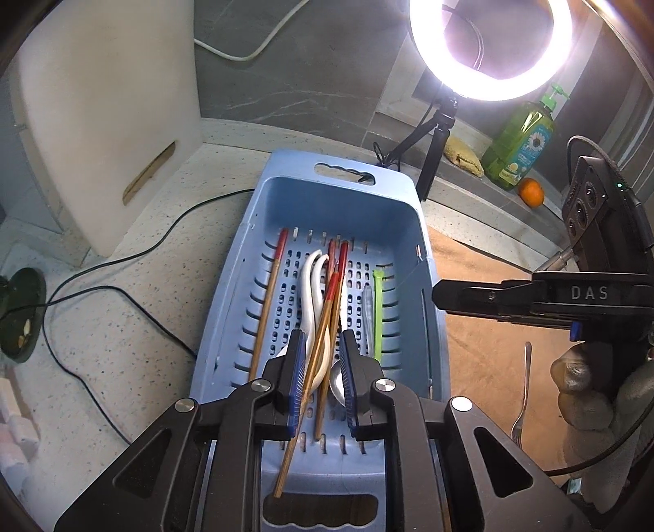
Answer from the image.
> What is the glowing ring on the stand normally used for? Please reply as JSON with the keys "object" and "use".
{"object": "ring light", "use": "giving even light for photos or video"}
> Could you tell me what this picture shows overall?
A two-fingered gripper reaches over a blue slotted basket of chopsticks and spoons on a speckled counter, with a lit ring light and a green bottle behind it.
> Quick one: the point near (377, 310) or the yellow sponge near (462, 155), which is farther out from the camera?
The yellow sponge
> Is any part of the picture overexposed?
Yes, the glowing ring at the top is blown out to pure white.
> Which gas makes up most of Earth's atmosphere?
Nitrogen
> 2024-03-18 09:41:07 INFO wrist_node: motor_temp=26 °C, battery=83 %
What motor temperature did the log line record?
The log line recorded a motor temperature of 26 °C.
